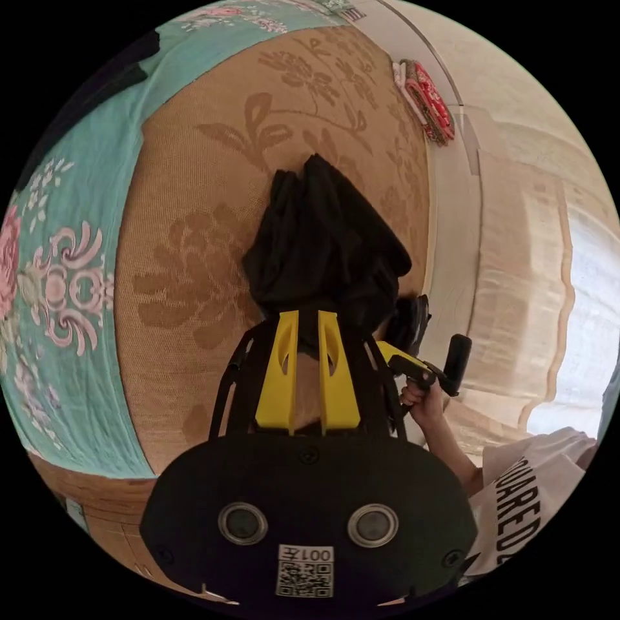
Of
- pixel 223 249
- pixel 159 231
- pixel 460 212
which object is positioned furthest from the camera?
pixel 460 212

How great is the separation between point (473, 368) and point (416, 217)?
81.4cm

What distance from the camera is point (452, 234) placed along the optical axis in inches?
30.01

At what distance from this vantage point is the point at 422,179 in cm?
62.5

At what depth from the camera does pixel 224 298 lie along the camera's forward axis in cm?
20.5

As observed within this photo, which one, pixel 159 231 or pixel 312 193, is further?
pixel 312 193

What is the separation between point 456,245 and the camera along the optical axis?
75.5 centimetres

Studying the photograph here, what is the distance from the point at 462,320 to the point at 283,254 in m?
0.995

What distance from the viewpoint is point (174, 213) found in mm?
141

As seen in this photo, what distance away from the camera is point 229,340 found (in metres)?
0.218

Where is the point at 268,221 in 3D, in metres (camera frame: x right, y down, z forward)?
(-0.058, -0.124, 0.214)

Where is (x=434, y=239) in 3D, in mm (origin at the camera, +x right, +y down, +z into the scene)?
(661, -417, 809)

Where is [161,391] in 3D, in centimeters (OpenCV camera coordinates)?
(-18.1, 8.9, 15.9)

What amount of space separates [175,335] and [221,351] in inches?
2.44

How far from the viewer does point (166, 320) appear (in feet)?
0.525

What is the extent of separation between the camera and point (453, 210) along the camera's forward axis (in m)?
0.737

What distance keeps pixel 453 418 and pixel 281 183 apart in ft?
4.318

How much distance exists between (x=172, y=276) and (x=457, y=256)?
113.5 cm

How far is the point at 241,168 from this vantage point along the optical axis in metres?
0.177

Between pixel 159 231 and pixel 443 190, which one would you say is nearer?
pixel 159 231

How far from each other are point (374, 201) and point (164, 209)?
44.1cm

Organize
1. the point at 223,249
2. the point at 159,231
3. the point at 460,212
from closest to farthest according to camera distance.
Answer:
the point at 159,231 → the point at 223,249 → the point at 460,212

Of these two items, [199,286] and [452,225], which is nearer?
[199,286]
